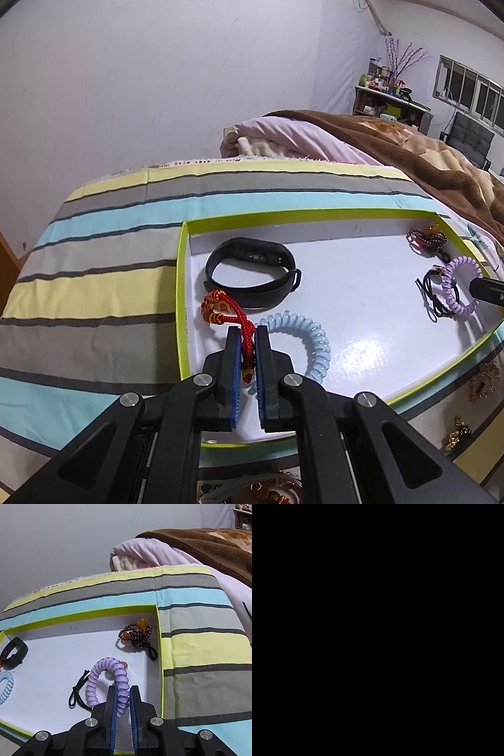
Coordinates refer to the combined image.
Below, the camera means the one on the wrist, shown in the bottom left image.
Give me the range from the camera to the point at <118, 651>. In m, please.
0.183m
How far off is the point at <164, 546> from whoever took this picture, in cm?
45.2cm
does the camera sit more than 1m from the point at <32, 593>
no
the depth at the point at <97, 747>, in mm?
55mm
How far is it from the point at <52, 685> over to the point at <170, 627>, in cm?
15.9cm
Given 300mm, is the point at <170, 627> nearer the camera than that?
yes
